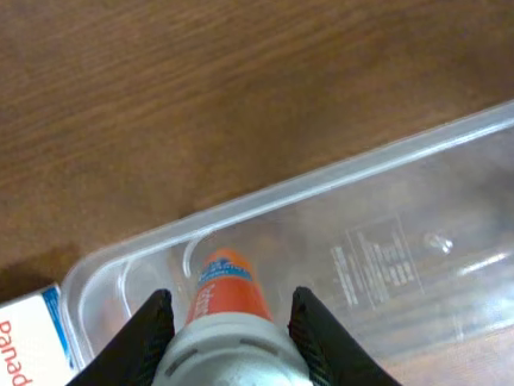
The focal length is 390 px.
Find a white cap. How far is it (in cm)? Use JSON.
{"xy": [231, 350], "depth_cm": 7.2}
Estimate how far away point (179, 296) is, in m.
0.225
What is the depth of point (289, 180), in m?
0.221
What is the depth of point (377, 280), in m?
0.219
